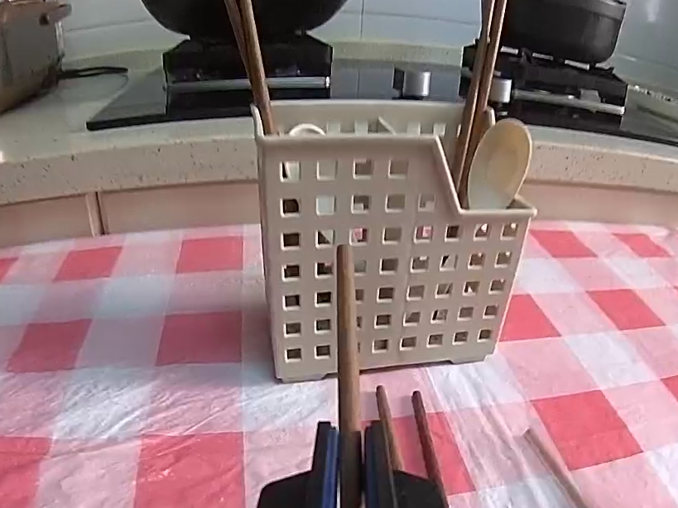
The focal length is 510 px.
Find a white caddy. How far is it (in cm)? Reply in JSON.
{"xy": [395, 273], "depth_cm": 27.2}
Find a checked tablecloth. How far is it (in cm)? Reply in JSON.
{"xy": [64, 423], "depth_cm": 26.1}
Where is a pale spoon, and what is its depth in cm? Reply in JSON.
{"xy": [500, 171], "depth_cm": 27.8}
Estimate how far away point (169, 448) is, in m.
0.255
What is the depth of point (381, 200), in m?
0.245
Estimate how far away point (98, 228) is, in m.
0.450
